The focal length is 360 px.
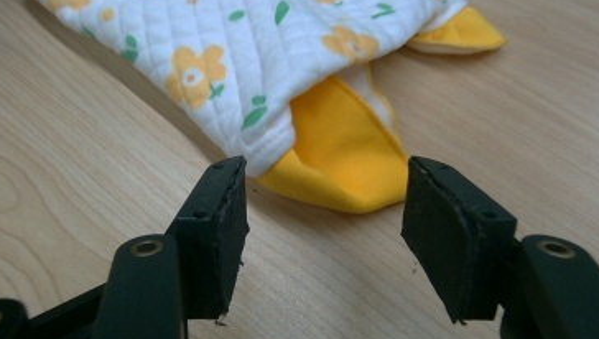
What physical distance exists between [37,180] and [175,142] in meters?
0.057

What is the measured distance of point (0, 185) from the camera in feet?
0.471

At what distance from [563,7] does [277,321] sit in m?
0.282

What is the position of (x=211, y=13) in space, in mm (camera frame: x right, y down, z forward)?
(-39, -69, 157)

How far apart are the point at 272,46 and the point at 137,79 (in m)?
0.081

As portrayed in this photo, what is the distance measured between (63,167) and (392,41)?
0.514 feet

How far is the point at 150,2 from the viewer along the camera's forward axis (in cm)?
16.5

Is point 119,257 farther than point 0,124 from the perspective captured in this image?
No

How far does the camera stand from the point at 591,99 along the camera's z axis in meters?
0.197

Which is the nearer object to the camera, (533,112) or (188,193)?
(188,193)

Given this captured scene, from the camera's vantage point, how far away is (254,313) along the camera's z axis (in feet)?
0.411

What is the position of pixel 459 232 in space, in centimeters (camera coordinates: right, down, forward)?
(3.2, 1.3, 7.2)

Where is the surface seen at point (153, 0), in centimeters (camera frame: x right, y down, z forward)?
(-6.9, -7.9, 16.5)

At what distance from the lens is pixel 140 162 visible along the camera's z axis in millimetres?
154

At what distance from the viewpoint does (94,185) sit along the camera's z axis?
146mm

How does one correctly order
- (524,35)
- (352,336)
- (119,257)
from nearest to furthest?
(119,257), (352,336), (524,35)

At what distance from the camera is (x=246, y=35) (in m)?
0.149

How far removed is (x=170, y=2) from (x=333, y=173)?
0.110 meters

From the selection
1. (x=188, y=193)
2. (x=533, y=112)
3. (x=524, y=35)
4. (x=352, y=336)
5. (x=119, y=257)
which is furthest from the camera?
(x=524, y=35)

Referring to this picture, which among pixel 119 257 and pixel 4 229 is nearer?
pixel 119 257

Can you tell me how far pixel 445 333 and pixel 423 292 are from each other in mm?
15

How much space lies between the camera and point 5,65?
0.180 meters

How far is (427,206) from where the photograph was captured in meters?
0.086
